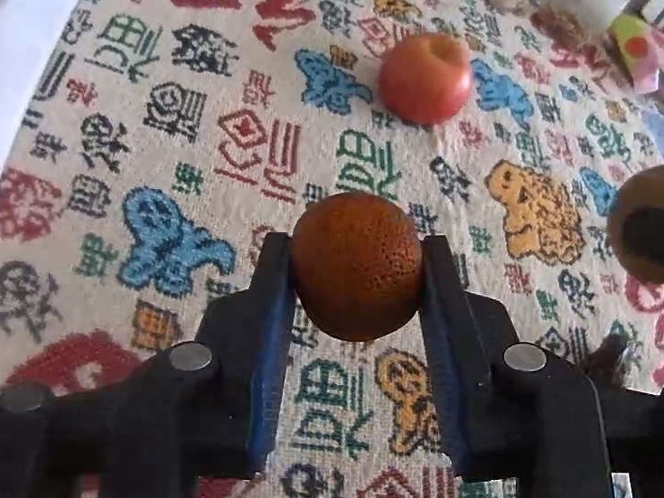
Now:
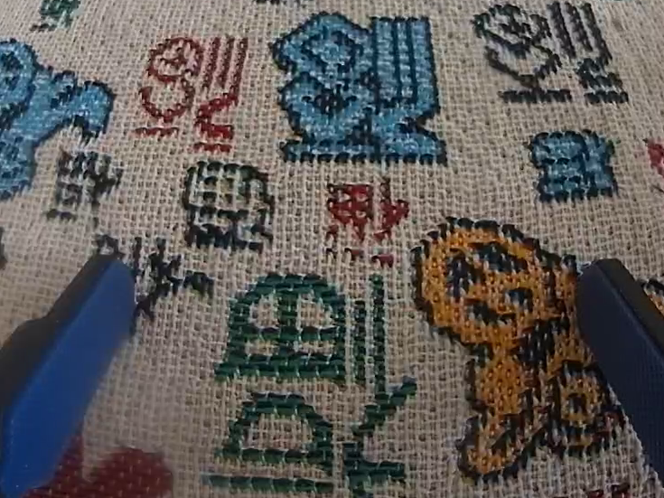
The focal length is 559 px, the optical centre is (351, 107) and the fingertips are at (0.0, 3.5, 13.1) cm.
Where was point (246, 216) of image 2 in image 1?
[306, 331]
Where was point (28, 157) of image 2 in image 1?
[186, 276]
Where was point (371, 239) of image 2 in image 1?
[359, 351]
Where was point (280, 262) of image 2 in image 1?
[321, 354]
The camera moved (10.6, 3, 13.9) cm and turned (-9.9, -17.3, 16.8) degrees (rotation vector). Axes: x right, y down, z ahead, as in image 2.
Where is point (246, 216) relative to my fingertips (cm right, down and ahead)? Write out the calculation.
In image 1: (306, 331)
Lens distortion: large, but it has little effect on this depth
With the camera's turn undone = (306, 331) rotated by (9.9, 17.3, -16.8) degrees = (526, 211)
Shift in x = 526 − 246 = 280 px
Pixels from centre = 526 − 351 = 175 px
Depth = (focal length × move right − pixels from centre × move ahead) / shift = (559 × 10.6 − 175 × 13.9) / 280 = (5925.4 − 2432.5) / 280 = 3492.9 / 280 = 12.5 cm
Right of the camera = (x − centre x) × depth / focal length = (246 − 351) × 12.5 / 559 = -2.3 cm
Down from the camera = (y − centre y) × depth / focal length = (216 − 107) × 12.5 / 559 = 2.4 cm
From the fingertips = (right, down, depth) − fingertips = (-2.3, 2.4, 12.5) − (0.0, 3.5, 13.1) = (-2.3, -1.1, -0.6) cm
Between the fingers? maybe
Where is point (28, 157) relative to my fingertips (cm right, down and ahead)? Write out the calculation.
In image 1: (186, 276)
Lens distortion: too large to triangulate
Depth ≈ 13.1 cm
Right of the camera ≈ -8.6 cm
Down from the camera ≈ 1.3 cm
From the fingertips = (right, down, depth) − fingertips = (-8.6, 1.3, 13.1) − (0.0, 3.5, 13.1) = (-8.6, -2.2, 0.0) cm
Between the fingers? no
